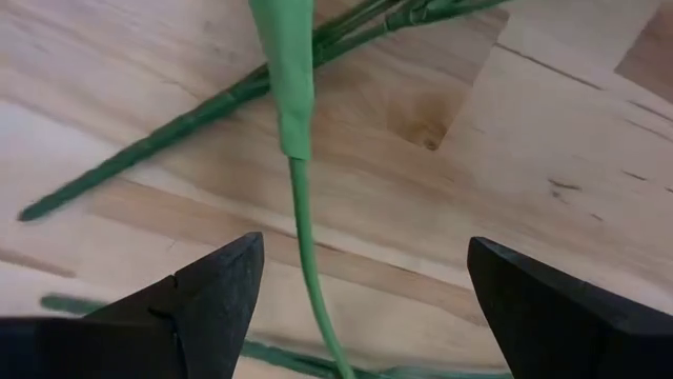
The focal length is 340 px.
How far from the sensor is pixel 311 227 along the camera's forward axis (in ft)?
0.373

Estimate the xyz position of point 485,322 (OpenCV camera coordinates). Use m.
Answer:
(0.060, 0.054, 0.139)

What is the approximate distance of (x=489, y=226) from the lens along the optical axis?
0.392 feet

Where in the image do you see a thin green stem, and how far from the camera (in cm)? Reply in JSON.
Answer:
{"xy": [306, 232], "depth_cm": 11.2}

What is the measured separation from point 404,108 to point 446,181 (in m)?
0.028

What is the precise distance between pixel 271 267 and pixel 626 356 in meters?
0.095

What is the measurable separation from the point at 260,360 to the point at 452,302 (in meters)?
0.080

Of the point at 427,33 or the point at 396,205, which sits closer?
the point at 427,33

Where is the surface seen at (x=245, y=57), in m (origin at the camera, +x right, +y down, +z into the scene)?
(-0.025, -0.036, 0.090)

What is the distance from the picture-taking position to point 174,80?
9.1cm

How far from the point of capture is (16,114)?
90mm

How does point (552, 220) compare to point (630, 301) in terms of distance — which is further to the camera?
point (552, 220)

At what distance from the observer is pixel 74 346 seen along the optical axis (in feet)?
0.129

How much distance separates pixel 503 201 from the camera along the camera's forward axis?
11.6cm

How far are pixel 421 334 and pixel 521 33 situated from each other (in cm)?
11.3

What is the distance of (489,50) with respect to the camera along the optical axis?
9.5 centimetres

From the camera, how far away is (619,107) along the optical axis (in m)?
0.105

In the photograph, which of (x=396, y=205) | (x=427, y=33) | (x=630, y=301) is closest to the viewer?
(x=630, y=301)
